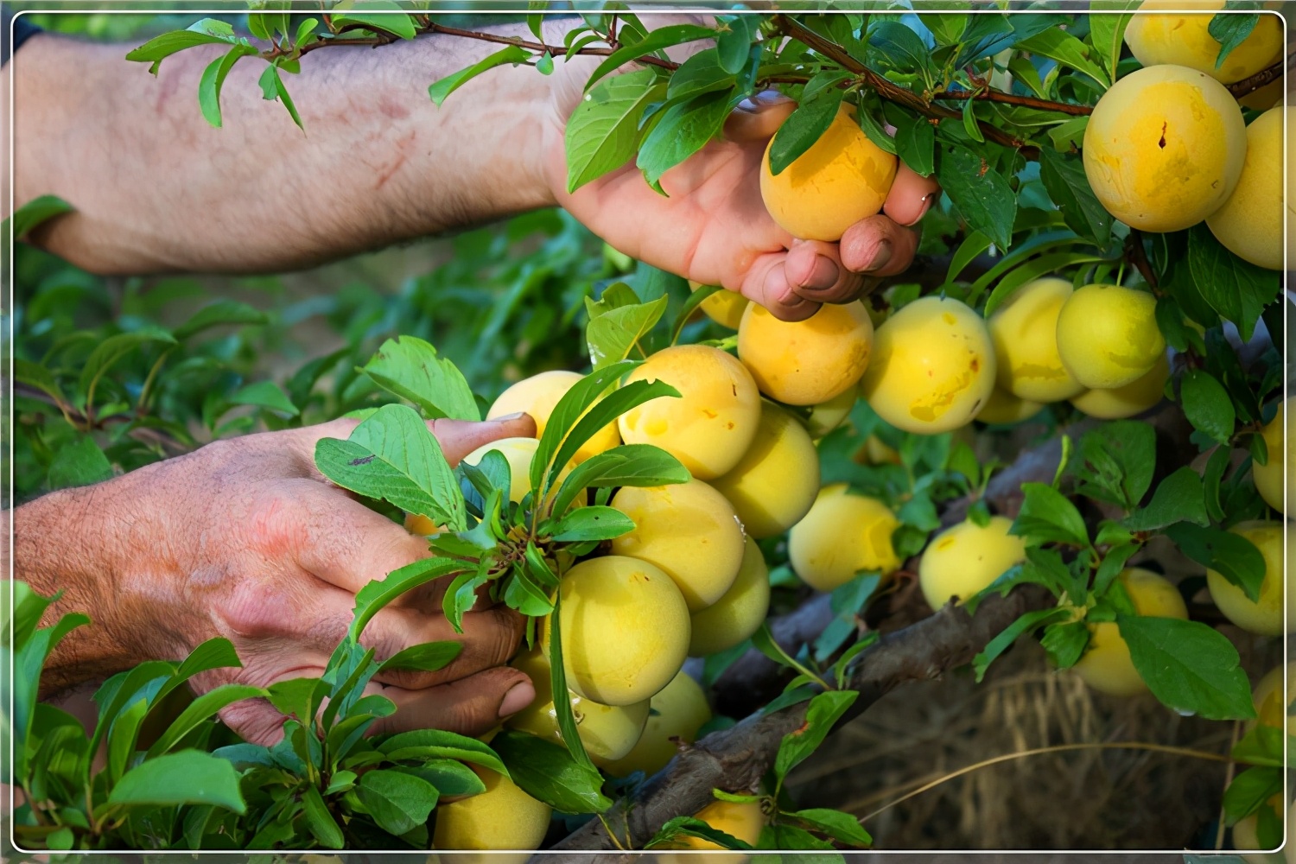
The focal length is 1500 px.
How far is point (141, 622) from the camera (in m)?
0.540
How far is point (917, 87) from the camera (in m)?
0.492
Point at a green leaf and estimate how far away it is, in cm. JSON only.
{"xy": [396, 465], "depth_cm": 46.1}
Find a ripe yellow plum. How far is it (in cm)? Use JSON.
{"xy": [1164, 148], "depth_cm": 46.4}
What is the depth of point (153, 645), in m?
0.544
